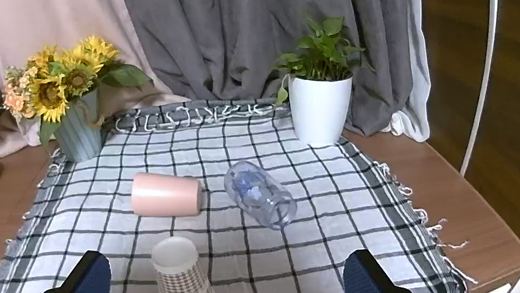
<question>Next: overall length of the pink cup. Use mm. Just the number.</question>
<answer>113</answer>
<question>Could you work out the distance between the pink cup near (166,195) and the sunflower pot near (70,100), in mm? Just the number.</question>
<answer>282</answer>
<question>Which is at a greater distance from the camera, the white plant pot near (319,105) or the pink cup?</question>
<answer>white plant pot</answer>
<question>What gripper opening do I need for the pink cup, in mm? Just the number.</question>
<answer>68</answer>
